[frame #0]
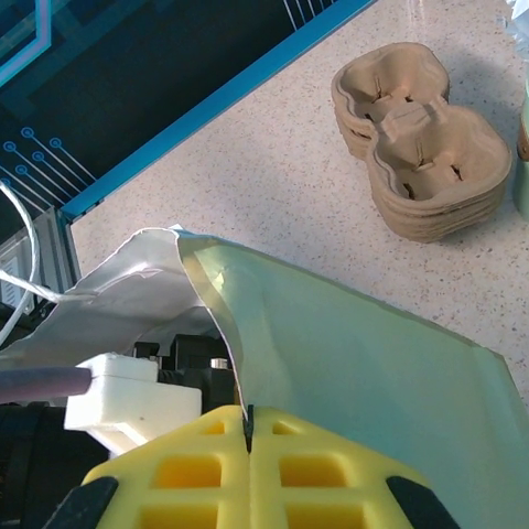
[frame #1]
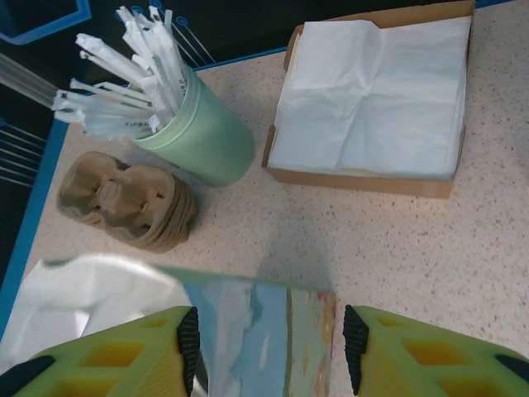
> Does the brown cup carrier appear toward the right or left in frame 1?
left
